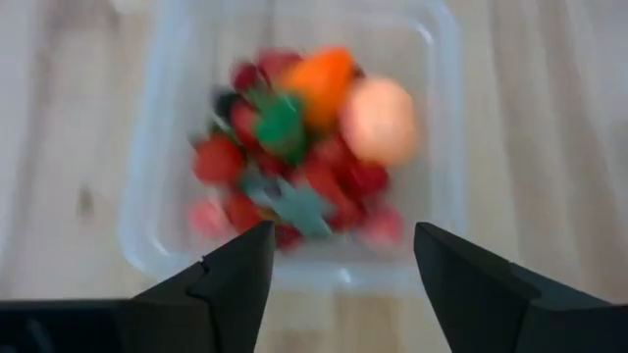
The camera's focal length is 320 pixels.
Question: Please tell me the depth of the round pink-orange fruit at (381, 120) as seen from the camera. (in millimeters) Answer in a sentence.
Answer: In camera coordinates, the round pink-orange fruit at (381, 120) has a depth of 169 millimeters.

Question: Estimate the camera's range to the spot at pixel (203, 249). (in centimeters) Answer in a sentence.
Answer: The distance between the lens and the spot at pixel (203, 249) is 20.2 centimeters.

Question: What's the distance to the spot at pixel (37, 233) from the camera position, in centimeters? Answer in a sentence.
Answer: The spot at pixel (37, 233) is at a depth of 20.1 centimeters.

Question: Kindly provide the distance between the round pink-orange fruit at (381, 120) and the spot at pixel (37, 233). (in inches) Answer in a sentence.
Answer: A straight line from the round pink-orange fruit at (381, 120) to the spot at pixel (37, 233) would be 8.8 inches long.

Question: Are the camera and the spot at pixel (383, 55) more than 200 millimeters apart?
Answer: Yes.

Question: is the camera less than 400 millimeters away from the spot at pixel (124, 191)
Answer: Yes.

